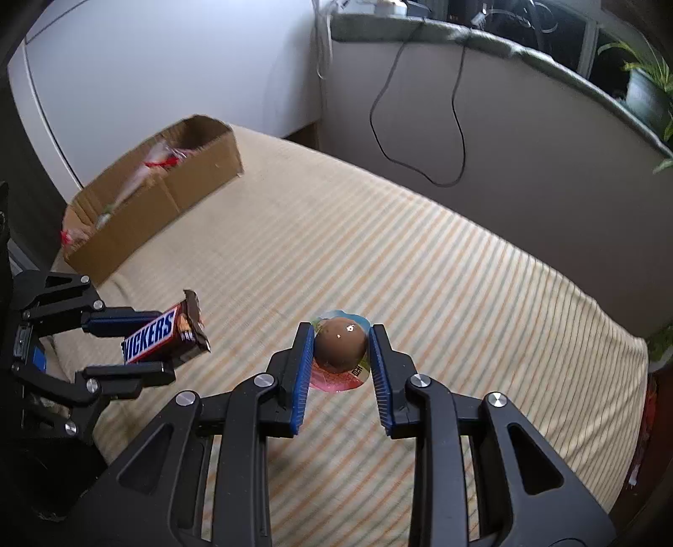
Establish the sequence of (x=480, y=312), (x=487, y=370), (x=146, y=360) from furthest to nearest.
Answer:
1. (x=480, y=312)
2. (x=487, y=370)
3. (x=146, y=360)

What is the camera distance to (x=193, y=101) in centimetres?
37.1

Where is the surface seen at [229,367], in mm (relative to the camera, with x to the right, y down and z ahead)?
(-80, 75, 170)

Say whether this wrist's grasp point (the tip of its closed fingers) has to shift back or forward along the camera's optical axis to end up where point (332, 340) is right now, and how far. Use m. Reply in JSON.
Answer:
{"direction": "back", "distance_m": 0.020}

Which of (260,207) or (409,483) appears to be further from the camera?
(260,207)

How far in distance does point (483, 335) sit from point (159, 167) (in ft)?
1.221

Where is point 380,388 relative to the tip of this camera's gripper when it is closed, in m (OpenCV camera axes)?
(0.013, 0.004, -0.050)

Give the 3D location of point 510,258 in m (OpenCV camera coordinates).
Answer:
(0.167, -0.007, 0.212)

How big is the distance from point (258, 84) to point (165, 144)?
30.2cm

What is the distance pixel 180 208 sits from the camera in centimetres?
26.1

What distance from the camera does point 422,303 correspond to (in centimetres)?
19.5

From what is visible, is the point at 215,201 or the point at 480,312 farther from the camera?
the point at 215,201

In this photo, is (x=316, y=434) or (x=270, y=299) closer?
(x=316, y=434)

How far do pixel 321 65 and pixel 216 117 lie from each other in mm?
295

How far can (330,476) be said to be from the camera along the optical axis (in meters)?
0.125

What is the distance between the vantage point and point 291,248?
0.232 meters

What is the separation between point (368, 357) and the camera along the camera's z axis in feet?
0.366

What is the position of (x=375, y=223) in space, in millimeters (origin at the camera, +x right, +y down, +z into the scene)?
(36, -41, 244)

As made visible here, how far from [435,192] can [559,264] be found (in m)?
0.359

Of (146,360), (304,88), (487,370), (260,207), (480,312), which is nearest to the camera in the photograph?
(146,360)

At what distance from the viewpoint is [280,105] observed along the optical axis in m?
0.539

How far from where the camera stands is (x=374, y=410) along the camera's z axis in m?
0.151

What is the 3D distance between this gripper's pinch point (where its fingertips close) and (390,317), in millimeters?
72

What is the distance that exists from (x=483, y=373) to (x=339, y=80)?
0.642m

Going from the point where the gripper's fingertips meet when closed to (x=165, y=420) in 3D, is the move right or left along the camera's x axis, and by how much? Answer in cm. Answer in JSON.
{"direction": "left", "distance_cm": 4.9}

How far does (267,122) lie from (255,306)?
1.717 feet

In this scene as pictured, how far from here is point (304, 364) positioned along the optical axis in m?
0.088
